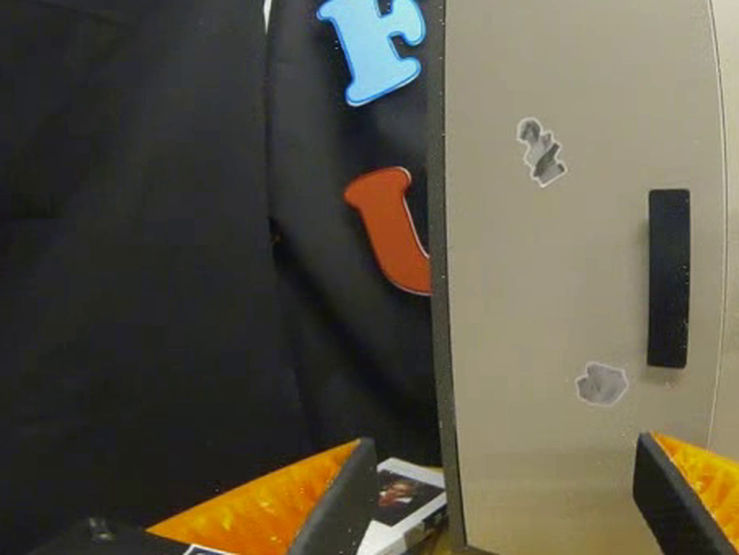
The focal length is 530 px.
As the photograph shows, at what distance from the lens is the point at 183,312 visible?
3.130 feet

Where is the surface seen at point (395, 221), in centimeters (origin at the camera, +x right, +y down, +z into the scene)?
(5.4, -13.4, 111.7)

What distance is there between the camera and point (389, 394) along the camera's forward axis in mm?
1240

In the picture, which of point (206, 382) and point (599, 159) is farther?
point (206, 382)

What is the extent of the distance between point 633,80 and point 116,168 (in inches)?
30.76

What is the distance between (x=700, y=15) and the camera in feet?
0.898

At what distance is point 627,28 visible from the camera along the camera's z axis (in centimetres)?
31.5

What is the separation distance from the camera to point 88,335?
0.772 m

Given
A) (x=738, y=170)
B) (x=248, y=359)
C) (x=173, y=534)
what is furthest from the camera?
(x=248, y=359)

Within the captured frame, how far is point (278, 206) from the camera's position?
3.866 feet

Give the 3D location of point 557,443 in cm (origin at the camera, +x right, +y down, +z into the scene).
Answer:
(15.4, 17.0, 42.4)

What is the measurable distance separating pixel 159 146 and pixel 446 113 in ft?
2.055

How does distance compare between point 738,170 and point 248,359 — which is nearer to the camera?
point 738,170

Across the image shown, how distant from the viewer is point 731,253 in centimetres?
31.0

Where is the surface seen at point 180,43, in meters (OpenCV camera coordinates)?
(-0.383, -0.461, 0.849)

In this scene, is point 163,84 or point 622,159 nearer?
point 622,159

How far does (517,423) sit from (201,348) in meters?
0.718

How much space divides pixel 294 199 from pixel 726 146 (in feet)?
3.173

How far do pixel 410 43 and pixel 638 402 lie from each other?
0.938 meters

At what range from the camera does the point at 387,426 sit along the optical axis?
127.0cm

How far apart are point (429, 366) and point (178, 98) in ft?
2.710

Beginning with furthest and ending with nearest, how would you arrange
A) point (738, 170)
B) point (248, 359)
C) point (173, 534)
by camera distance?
1. point (248, 359)
2. point (738, 170)
3. point (173, 534)

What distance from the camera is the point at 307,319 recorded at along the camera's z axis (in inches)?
48.55
